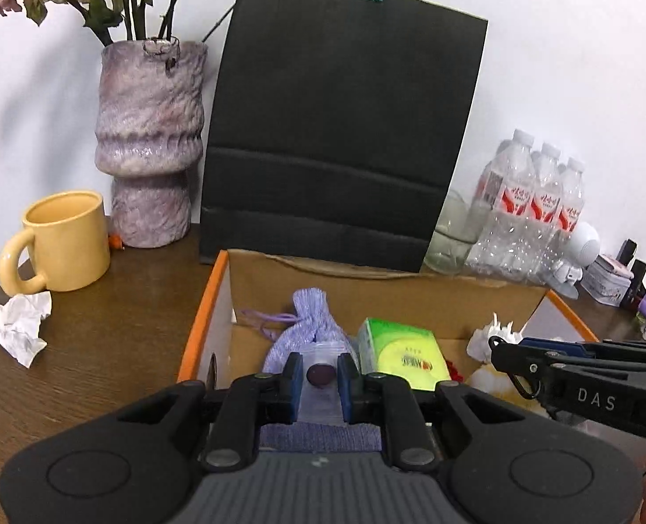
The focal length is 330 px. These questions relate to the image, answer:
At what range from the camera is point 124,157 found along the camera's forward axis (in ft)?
0.928

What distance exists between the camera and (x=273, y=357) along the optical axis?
0.612 feet

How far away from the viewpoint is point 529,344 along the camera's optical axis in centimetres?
18.4

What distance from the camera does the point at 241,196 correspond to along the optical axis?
324 millimetres

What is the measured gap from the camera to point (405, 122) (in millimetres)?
300

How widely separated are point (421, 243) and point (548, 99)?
337 mm

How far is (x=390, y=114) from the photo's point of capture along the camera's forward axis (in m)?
0.298

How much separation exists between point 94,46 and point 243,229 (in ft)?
1.218

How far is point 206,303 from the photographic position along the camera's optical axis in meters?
0.181

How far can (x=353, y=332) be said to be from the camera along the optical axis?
0.940 ft

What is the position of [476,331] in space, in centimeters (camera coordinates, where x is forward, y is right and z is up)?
(28.3, 14.4, -6.4)

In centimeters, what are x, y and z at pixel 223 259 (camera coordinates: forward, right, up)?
(22.4, -6.9, 0.2)

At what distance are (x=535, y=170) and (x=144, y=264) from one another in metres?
0.543

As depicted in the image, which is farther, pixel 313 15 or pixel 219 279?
pixel 313 15

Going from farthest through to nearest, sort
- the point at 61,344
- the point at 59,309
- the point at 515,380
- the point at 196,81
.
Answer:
the point at 196,81, the point at 59,309, the point at 61,344, the point at 515,380

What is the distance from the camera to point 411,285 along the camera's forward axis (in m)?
0.268

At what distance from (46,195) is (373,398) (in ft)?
1.966

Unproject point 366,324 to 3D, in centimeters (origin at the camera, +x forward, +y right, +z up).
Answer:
(19.6, 2.6, -3.8)

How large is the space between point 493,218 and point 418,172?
0.576ft

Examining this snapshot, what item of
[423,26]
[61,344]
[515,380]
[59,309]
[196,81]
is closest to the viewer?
[515,380]

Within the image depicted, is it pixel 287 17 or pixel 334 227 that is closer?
pixel 287 17

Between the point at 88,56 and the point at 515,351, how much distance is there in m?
0.595

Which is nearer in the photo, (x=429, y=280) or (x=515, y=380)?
(x=515, y=380)
